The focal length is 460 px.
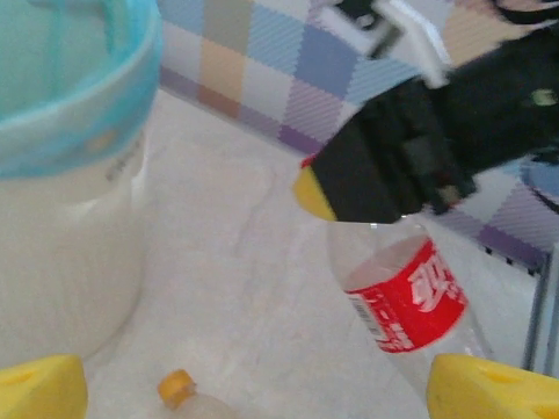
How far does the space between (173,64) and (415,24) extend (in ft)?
2.16

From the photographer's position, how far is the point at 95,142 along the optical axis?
0.24 m

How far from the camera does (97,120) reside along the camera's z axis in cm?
23.5

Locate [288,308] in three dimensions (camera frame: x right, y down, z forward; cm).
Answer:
(0.9, 11.0, 51.1)

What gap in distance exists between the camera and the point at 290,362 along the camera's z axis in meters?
0.47

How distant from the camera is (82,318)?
37.4cm

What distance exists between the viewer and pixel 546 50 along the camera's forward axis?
0.21m

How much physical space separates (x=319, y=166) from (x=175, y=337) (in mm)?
292

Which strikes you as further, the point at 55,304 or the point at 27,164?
the point at 55,304

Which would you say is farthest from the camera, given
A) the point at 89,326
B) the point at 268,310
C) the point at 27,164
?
the point at 268,310

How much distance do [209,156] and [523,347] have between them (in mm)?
463

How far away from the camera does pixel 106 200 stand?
0.963ft

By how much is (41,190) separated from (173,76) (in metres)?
0.64

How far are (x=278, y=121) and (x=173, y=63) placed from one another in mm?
224

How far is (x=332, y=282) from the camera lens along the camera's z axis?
545 millimetres

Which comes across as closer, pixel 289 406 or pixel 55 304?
pixel 55 304

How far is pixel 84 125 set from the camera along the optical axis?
0.23 m

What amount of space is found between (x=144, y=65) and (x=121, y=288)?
0.722 feet

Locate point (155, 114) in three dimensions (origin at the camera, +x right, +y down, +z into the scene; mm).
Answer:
(-193, -149, 701)

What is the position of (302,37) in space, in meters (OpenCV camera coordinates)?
(0.032, -0.248, 0.656)

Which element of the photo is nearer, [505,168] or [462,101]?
[462,101]

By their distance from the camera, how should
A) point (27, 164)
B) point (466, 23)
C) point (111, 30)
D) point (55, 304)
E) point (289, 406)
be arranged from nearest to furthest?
point (27, 164)
point (55, 304)
point (111, 30)
point (289, 406)
point (466, 23)

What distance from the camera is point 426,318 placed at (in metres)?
0.27
